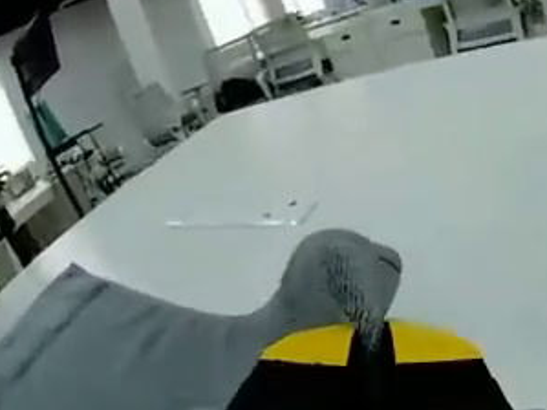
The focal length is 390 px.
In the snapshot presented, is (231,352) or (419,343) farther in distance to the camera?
(231,352)

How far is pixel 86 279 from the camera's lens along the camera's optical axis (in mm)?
585

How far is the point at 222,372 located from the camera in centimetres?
29.6

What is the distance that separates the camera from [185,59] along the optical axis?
4512mm

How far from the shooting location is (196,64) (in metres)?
4.61

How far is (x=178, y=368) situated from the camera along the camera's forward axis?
0.32 meters

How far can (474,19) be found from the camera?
2038mm

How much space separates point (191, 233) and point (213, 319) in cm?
21.7

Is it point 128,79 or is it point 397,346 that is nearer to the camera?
point 397,346

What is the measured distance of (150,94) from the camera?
364.8 cm

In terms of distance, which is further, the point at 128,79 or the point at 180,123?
the point at 128,79

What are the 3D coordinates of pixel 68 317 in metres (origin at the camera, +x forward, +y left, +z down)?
(0.499, 0.309, 0.172)

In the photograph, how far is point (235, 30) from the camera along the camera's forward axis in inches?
222.34

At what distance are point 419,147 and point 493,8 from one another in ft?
7.28

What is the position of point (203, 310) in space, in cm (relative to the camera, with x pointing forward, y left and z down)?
(38.4, 7.4, 10.8)

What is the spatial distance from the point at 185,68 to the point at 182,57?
0.15m

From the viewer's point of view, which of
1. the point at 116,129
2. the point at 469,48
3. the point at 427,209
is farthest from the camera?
the point at 116,129

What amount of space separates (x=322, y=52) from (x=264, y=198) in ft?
8.49

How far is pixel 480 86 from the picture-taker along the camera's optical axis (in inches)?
21.50

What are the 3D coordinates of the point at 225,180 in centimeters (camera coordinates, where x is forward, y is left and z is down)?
(69.6, 8.6, -4.3)

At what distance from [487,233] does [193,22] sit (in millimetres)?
5065

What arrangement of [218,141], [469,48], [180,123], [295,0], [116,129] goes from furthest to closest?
[295,0] > [116,129] > [180,123] > [469,48] > [218,141]

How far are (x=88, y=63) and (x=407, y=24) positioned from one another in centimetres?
419.1
